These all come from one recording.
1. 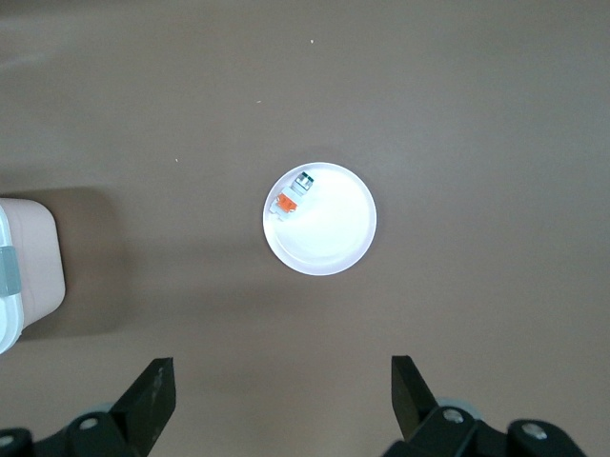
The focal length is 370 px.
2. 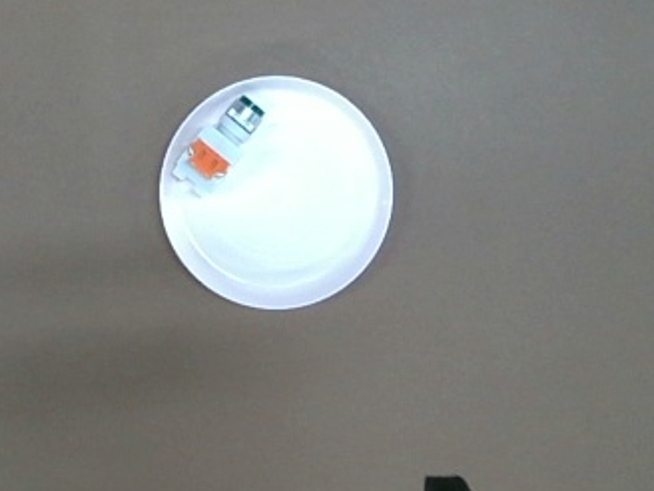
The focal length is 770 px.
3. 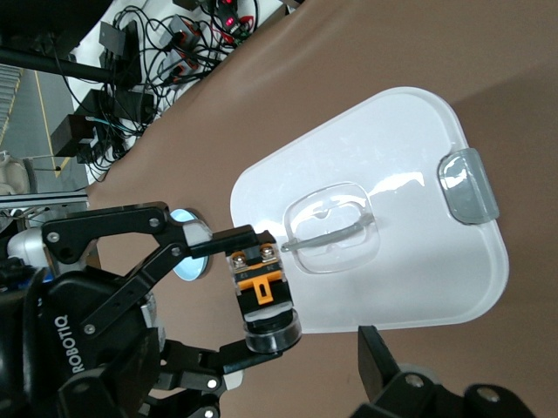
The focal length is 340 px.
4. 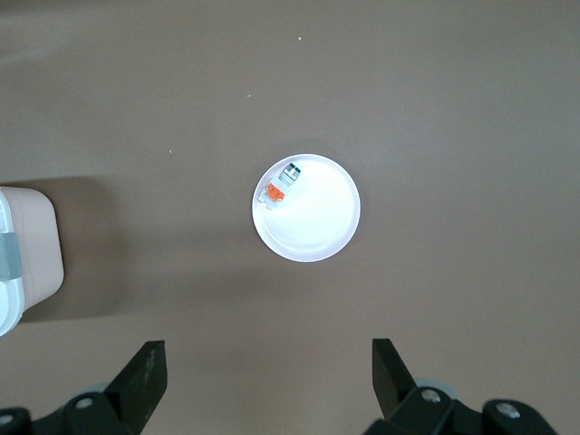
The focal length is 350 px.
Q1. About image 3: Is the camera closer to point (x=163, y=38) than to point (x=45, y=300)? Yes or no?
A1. No

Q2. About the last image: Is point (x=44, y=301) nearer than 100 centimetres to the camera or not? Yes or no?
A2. Yes

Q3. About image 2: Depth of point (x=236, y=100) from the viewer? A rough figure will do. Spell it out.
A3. Sixty centimetres

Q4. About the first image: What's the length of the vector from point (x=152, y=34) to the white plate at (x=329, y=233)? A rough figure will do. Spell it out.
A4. Forty-four centimetres

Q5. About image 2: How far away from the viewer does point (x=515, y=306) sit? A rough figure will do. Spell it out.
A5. Sixty-five centimetres

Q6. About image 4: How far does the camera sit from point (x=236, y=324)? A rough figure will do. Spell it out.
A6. Sixty-four centimetres

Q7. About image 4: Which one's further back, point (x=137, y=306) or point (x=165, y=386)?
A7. Point (x=137, y=306)

